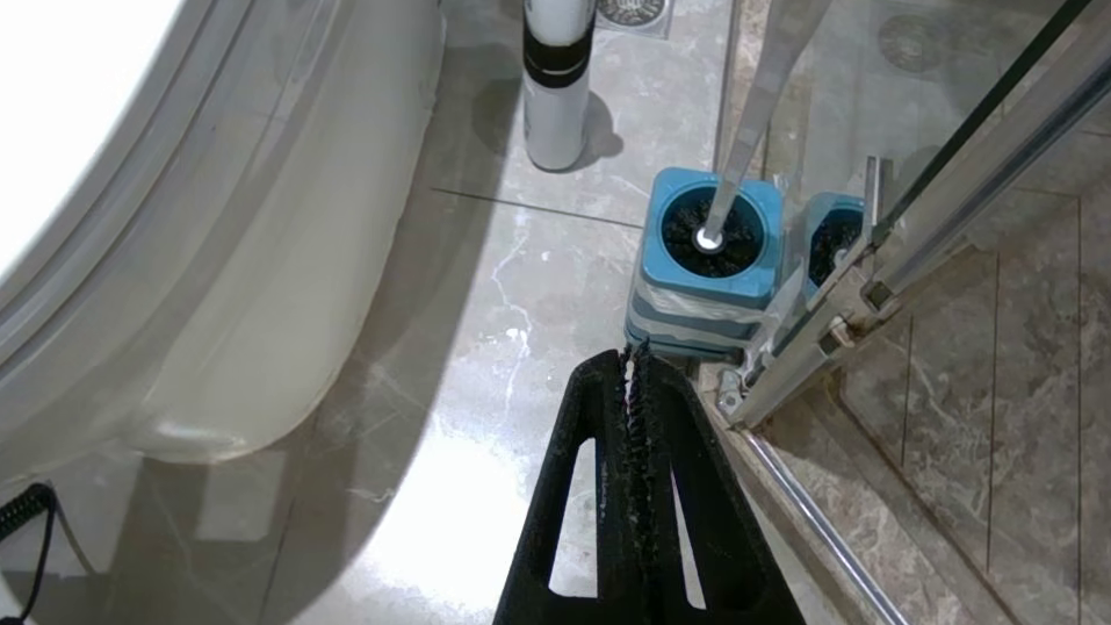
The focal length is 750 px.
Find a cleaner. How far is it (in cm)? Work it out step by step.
Position in the image: (561, 71)
Opposite edges: (524, 82), (588, 82)
Apparent span = 588 - 524 = 64 px
Actual span ≈ 5.2 cm
Distance = focal length * actual span / apparent span = 750 * 5.2 / 64 = 60.9 cm
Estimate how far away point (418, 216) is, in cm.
70.0
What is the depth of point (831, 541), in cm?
58.4
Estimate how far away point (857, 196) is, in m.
0.408
